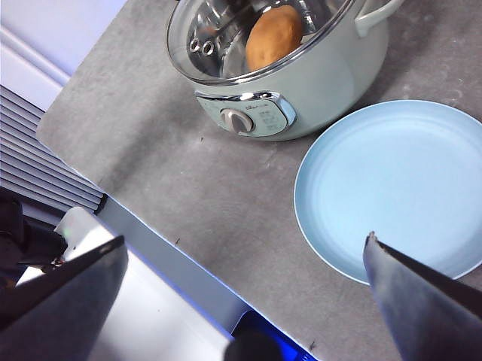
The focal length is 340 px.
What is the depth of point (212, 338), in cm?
40.5
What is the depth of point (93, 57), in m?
0.796
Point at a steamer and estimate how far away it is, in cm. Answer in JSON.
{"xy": [332, 83], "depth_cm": 35.2}
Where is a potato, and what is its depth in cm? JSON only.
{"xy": [274, 36], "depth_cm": 38.6}
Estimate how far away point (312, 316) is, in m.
0.346
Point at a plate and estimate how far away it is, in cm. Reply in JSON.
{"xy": [399, 180], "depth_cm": 35.6}
